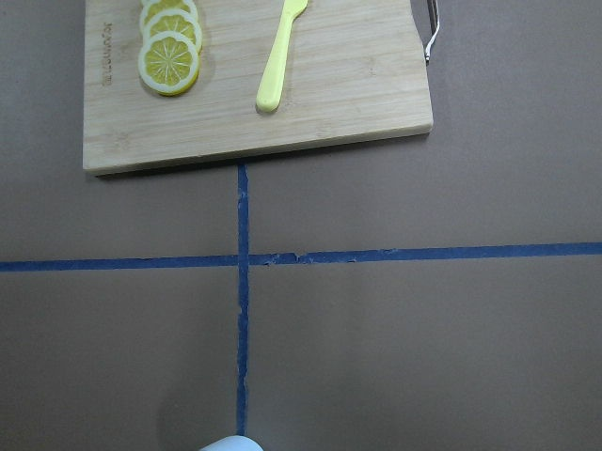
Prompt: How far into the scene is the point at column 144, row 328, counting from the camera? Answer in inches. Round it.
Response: about 16 inches

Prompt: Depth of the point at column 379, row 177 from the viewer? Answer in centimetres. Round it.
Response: about 39 centimetres

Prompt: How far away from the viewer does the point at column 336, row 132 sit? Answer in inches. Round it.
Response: about 15 inches

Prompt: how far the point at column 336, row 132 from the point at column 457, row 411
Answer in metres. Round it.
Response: about 0.26 metres

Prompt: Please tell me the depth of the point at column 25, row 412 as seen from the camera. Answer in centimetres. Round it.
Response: about 40 centimetres

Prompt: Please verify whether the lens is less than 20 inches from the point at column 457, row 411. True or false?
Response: true

